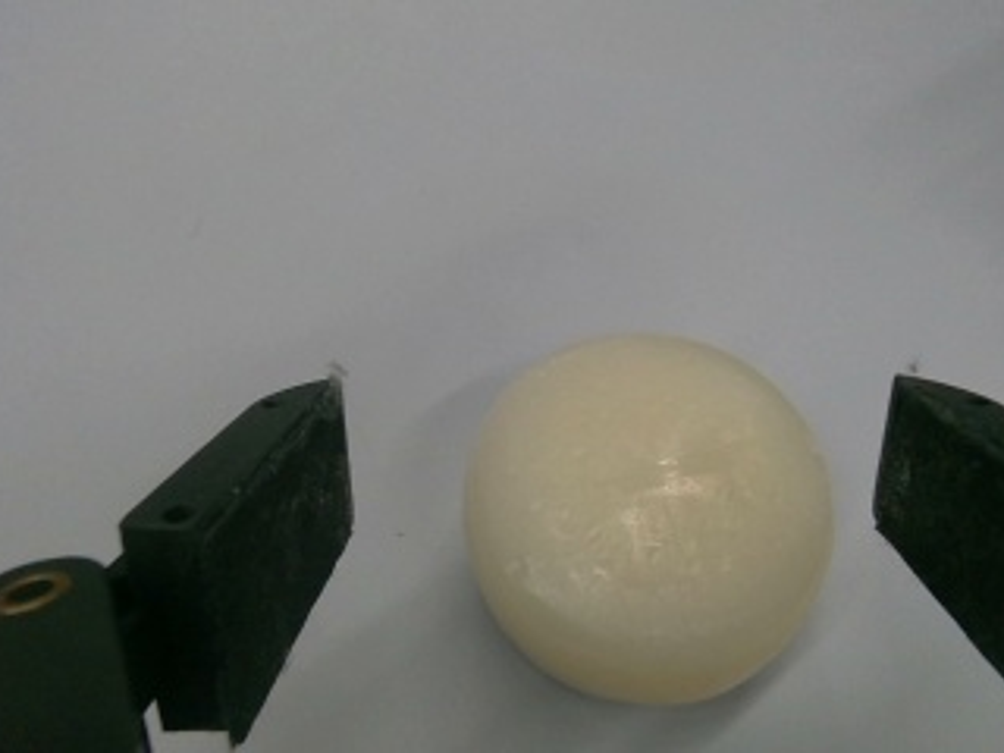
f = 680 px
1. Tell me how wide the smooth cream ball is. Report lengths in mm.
62 millimetres
